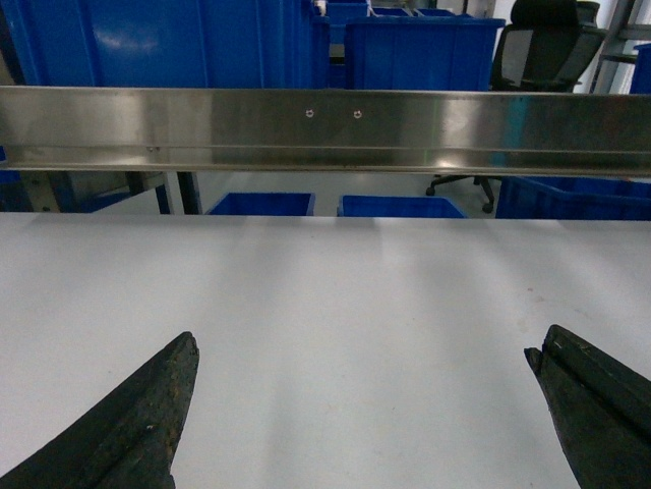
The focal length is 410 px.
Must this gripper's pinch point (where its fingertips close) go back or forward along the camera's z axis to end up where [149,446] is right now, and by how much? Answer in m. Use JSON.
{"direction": "back", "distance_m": 0.023}

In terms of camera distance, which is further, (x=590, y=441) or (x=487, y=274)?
(x=487, y=274)

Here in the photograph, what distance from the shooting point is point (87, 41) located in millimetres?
460

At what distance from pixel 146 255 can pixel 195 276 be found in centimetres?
8.6

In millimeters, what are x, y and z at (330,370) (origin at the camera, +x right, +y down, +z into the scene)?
(-4, 99, 352)

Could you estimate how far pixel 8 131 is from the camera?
1.641 feet

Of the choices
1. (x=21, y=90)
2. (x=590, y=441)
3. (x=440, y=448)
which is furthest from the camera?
(x=21, y=90)

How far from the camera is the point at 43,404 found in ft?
1.047

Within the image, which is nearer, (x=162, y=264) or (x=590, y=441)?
(x=590, y=441)

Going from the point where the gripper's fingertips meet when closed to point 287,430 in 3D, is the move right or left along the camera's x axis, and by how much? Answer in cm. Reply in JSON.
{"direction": "left", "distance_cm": 4.4}

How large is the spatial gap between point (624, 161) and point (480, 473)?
1.512 feet

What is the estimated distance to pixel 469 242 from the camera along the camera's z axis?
1.805ft

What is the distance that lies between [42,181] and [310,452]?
670mm

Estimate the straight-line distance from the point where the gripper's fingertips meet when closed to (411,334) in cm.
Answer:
30.2

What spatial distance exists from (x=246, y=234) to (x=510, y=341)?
0.349 meters

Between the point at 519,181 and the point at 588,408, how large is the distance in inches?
41.22

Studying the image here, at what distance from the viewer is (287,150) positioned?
0.508m

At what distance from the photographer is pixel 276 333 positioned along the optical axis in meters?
0.390

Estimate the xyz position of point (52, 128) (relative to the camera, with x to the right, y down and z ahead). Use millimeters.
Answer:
(-343, -152, 496)

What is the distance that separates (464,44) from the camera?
925 millimetres

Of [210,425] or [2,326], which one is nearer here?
[210,425]

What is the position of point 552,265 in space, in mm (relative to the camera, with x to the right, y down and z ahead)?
(267, 14, 504)

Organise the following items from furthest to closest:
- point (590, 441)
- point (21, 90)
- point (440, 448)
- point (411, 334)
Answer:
point (21, 90) → point (411, 334) → point (440, 448) → point (590, 441)

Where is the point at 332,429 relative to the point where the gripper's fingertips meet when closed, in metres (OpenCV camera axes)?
(-0.011, 0.106, 0.201)

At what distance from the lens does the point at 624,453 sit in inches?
3.02

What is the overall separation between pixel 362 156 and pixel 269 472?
370 mm

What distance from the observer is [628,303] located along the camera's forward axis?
44.0 cm
